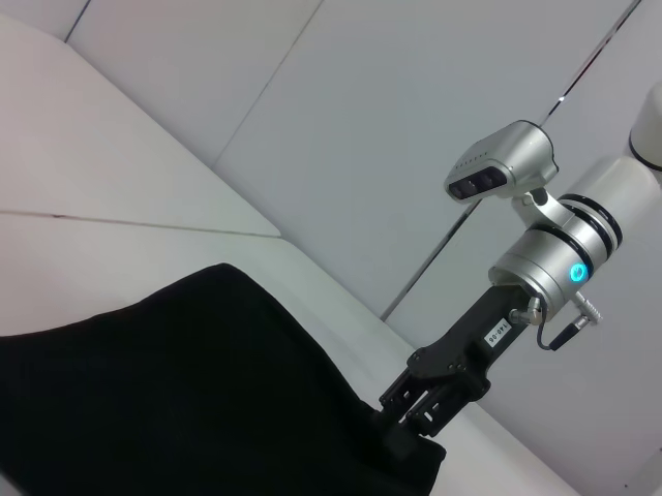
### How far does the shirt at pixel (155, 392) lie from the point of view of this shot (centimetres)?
Somewhere near 40.3 cm.

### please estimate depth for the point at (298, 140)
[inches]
I'd estimate 38.7 in.

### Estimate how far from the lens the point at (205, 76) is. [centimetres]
Roughly 103.9 cm.

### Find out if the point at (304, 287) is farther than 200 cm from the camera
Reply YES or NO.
NO

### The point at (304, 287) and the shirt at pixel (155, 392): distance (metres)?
About 0.433 m apart.

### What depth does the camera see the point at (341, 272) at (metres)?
About 0.960 m from the camera.

